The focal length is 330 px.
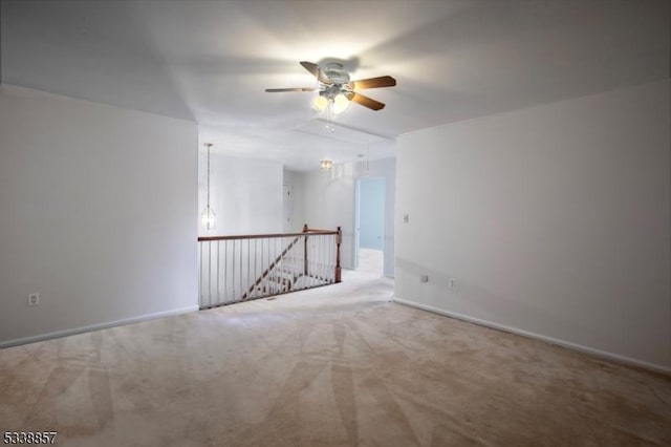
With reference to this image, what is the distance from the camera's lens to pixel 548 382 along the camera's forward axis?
2.52 metres

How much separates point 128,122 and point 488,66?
3.62 m

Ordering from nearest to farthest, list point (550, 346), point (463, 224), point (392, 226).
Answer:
1. point (550, 346)
2. point (463, 224)
3. point (392, 226)

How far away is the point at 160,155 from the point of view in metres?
3.87

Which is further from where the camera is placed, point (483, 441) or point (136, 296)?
point (136, 296)

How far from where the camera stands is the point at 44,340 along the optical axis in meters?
3.13

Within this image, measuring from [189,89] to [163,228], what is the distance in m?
1.71

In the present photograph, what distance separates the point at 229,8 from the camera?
1.85 metres

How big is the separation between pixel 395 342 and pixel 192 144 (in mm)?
3360

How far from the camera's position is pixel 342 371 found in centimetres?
262

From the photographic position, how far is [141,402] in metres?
2.17

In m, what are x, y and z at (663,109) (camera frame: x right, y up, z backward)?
(2.71, 0.94, -2.70)

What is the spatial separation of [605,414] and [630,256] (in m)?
1.48

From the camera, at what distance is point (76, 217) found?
3.32 meters

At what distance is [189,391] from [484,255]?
10.7ft

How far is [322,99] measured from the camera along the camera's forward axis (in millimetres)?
2604

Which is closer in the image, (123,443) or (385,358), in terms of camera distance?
(123,443)

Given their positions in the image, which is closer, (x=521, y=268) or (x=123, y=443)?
(x=123, y=443)

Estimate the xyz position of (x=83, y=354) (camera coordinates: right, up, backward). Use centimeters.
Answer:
(-220, -114, -285)

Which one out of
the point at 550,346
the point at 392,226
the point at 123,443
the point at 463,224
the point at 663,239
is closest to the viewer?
the point at 123,443

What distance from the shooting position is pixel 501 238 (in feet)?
12.1

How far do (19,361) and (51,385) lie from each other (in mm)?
657

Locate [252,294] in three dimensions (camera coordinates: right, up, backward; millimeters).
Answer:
(-1815, -1541, -7109)
